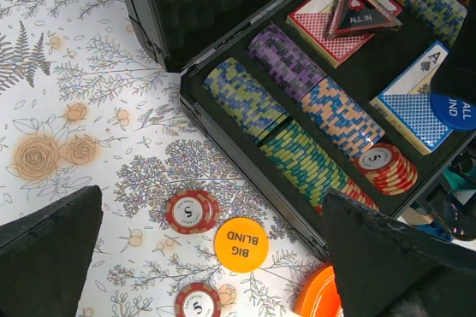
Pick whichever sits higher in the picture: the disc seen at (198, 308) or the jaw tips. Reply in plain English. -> The jaw tips are higher in the picture.
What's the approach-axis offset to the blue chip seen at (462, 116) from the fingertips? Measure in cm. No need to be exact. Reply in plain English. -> Around 14 centimetres to go.
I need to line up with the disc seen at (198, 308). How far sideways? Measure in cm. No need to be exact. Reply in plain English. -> 1 centimetre to the left or so.
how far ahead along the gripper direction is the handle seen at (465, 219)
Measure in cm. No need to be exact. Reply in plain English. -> Roughly 7 centimetres.
